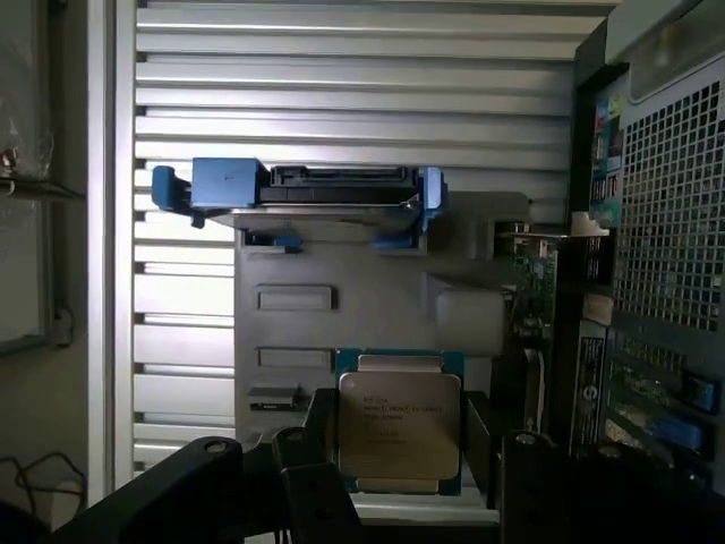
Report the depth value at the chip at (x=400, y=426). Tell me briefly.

Roughly 0.134 metres.

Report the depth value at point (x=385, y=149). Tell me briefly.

About 0.331 metres from the camera.

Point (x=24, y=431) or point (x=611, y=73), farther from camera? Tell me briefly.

It would be point (x=24, y=431).

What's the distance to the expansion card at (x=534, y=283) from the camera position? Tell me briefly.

I'd estimate 0.269 metres.

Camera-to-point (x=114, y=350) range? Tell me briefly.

Looks like 0.354 metres.

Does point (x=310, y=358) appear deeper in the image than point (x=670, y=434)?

Yes

